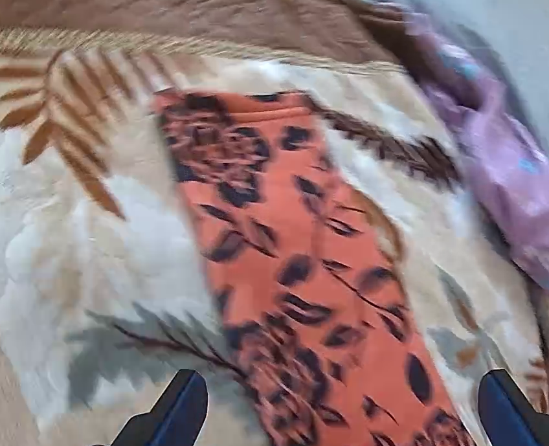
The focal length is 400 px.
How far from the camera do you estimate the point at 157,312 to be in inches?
6.23

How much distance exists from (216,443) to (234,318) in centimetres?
5.7

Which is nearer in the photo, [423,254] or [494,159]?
[423,254]

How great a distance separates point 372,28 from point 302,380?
1.306 feet

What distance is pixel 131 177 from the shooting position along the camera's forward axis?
0.179 m

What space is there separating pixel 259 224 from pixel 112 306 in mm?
91

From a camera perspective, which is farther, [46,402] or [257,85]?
[257,85]

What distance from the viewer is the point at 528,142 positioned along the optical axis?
1.172 ft

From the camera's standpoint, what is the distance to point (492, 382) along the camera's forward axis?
9.0 centimetres

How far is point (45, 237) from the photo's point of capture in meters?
0.141

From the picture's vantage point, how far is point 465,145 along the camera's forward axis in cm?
37.1

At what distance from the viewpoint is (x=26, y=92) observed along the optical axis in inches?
6.24

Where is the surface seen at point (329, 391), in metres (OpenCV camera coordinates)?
(0.026, 0.085, 0.185)

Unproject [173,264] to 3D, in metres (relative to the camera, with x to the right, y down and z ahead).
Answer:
(-0.045, 0.018, 0.174)

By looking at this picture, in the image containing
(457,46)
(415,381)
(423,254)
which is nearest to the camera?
(415,381)

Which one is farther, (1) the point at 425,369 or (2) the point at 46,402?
(1) the point at 425,369

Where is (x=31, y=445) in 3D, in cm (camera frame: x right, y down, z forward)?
(-8.6, 7.0, 10.1)

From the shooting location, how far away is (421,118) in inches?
15.13

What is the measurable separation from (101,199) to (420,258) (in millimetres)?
235

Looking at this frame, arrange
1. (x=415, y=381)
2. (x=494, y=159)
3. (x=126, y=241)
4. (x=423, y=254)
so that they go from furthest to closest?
(x=494, y=159), (x=423, y=254), (x=415, y=381), (x=126, y=241)

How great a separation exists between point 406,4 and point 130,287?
1.544ft

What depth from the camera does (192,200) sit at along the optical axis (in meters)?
0.194

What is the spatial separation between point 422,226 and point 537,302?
8.20 inches
